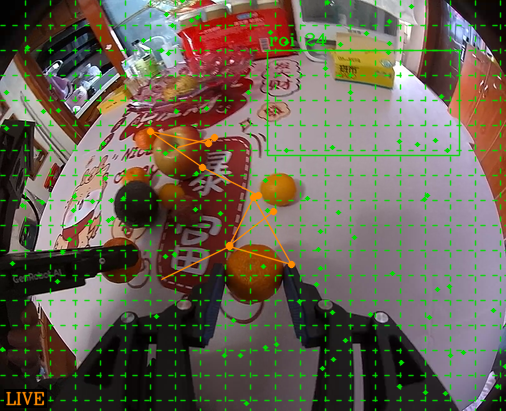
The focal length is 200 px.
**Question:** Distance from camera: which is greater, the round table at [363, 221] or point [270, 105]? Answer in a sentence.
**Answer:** Point [270, 105] is the more distant one.

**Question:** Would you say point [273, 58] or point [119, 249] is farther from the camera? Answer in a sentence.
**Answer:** I think point [273, 58].

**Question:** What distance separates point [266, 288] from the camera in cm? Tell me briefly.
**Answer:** Estimated at 10.7 centimeters.

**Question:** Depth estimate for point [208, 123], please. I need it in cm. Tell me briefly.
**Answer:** 28.4 centimeters or so.

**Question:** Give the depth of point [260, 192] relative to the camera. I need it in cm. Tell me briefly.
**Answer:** Maybe 18.7 centimeters.

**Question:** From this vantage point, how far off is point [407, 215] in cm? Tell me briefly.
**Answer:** Around 16.1 centimeters.

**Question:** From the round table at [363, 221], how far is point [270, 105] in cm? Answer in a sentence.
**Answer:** My estimate is 22.8 centimeters.

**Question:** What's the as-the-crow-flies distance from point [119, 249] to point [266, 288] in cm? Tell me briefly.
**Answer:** About 11.7 centimeters.

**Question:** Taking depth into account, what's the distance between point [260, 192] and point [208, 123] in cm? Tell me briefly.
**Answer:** roughly 18.2 centimeters

